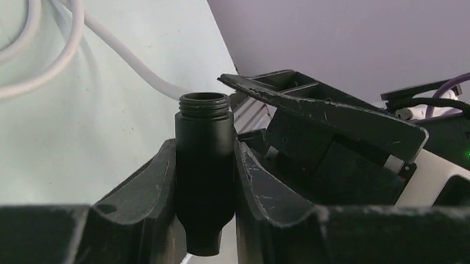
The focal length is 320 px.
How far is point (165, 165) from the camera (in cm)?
11.4
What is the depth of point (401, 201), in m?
0.20
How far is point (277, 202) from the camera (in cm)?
8.2
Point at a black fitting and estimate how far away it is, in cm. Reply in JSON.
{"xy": [205, 132], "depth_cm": 12.1}
